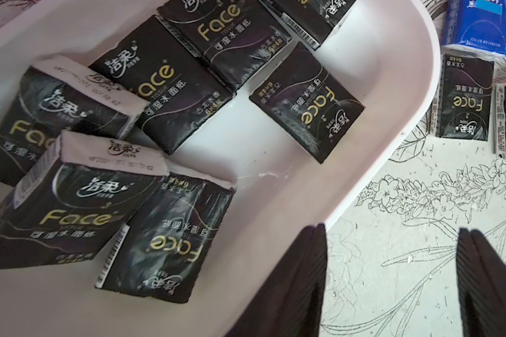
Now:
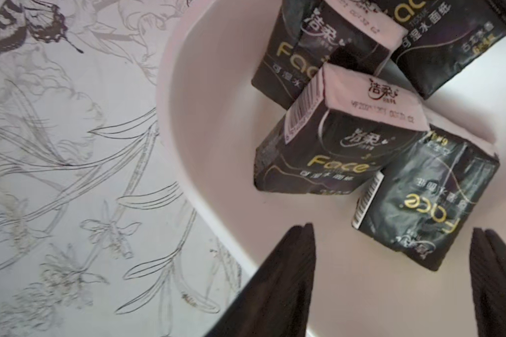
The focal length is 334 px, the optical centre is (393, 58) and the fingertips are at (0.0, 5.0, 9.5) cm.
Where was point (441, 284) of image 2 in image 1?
[192, 313]
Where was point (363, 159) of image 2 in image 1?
[104, 209]
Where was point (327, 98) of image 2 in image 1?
[63, 155]
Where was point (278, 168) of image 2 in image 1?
[3, 235]
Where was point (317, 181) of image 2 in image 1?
[52, 243]
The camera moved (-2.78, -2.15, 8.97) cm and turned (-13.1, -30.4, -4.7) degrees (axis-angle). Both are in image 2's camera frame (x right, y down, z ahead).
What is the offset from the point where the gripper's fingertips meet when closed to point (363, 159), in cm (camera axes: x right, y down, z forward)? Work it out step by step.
In image 1: (104, 209)
Lens distortion: small
Corrected for the turn = (104, 209) rotated by (13.1, 30.4, 4.7) degrees = (334, 89)
Parallax in y = 89 - 159 = -70 px
Pixels from centre = 89 - 58 = 31 px
Depth = (focal length × move down - pixels from centre × move ahead) / parallax = (334 × (-2.15) - 31 × 8.97) / (-70) = (-718.1 - 278.07) / (-70) = -996.17 / (-70) = 14.2 cm
Right of the camera ≈ -1.3 cm
Down from the camera ≈ 4.0 cm
Offset = (right, down, depth) - fingertips = (-1.3, 4.0, 14.2) - (0.0, 5.0, 9.5) = (-1.3, -1.0, 4.7) cm
Between the fingers? no
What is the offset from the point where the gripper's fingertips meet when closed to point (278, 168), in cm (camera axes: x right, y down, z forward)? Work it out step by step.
In image 1: (3, 235)
Lens distortion: small
Corrected for the turn = (3, 235) rotated by (13.1, 30.4, 4.7) degrees = (284, 93)
Parallax in y = 93 - 168 = -75 px
Pixels from centre = 93 - 58 = 35 px
Depth = (focal length × move down - pixels from centre × move ahead) / parallax = (334 × (-2.15) - 35 × 8.97) / (-75) = (-718.1 - 313.95) / (-75) = -1032.05 / (-75) = 13.8 cm
Right of the camera ≈ -4.7 cm
Down from the camera ≈ 4.2 cm
Offset = (right, down, depth) - fingertips = (-4.7, 4.2, 13.8) - (0.0, 5.0, 9.5) = (-4.7, -0.8, 4.3) cm
Between the fingers? no
